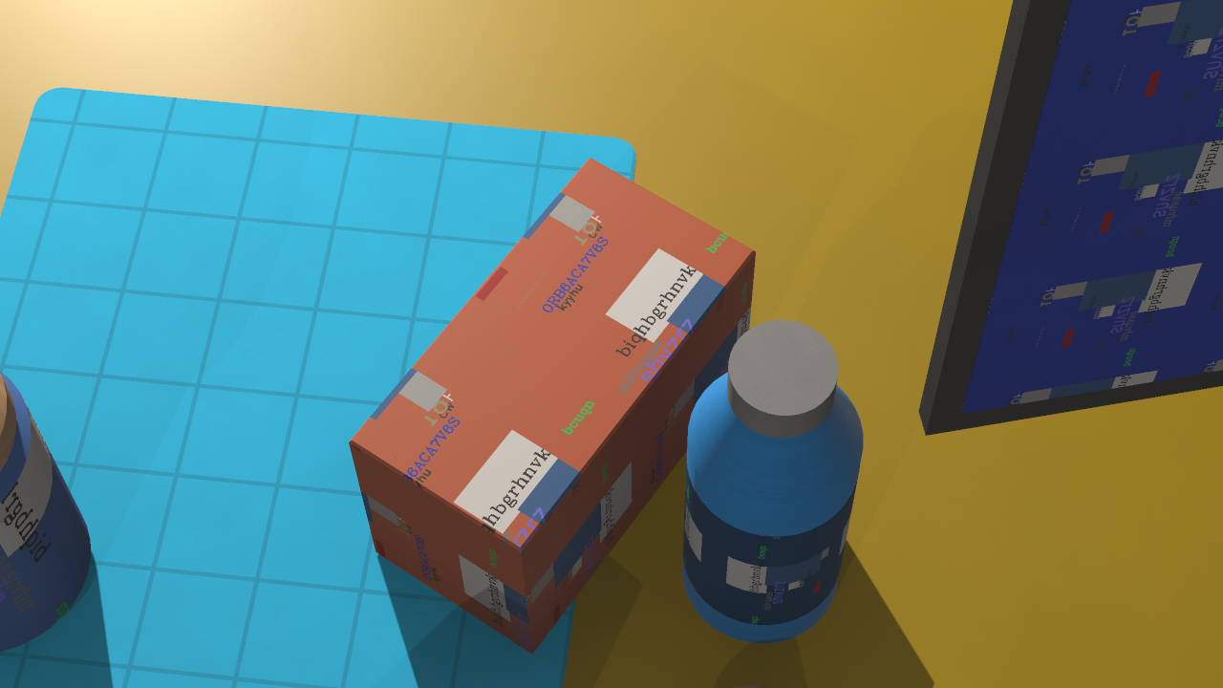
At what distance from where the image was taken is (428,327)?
76.2 cm

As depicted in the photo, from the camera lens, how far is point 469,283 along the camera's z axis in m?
0.771

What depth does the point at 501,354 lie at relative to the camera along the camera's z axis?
66.5cm

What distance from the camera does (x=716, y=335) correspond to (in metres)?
0.694

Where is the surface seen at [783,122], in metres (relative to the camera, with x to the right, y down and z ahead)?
(0.063, -0.081, 0.805)

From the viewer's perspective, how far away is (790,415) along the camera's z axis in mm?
592

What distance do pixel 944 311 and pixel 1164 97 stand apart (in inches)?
3.95

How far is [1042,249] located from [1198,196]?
39 mm

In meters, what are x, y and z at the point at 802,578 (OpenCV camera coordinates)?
(0.058, 0.071, 0.663)

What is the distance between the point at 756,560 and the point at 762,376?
0.075 metres

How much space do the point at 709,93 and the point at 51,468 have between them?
284mm

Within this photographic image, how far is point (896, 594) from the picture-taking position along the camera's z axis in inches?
27.96

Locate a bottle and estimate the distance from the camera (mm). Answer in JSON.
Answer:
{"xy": [770, 485], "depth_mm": 616}

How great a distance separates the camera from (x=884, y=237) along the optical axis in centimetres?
77.9

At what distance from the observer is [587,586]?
71.3 centimetres

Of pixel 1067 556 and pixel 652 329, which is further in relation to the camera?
pixel 1067 556

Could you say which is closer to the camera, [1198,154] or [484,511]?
[1198,154]

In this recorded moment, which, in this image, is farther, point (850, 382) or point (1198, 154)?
point (850, 382)
